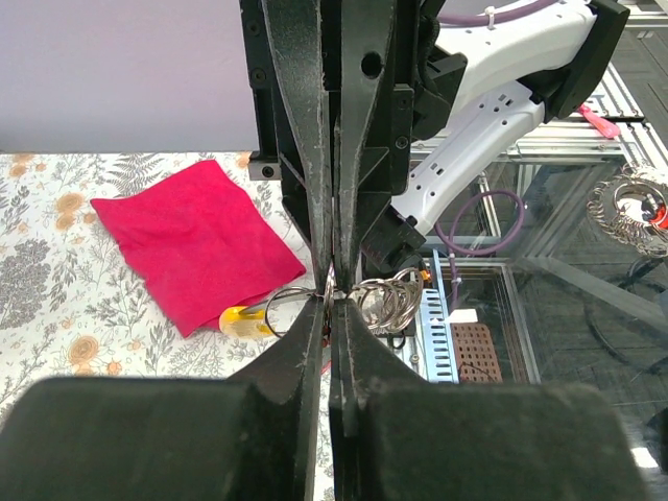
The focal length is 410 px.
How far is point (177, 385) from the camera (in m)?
0.033
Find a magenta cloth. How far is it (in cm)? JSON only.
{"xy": [193, 235], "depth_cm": 61.6}
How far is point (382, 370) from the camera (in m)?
0.081
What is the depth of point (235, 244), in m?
0.609
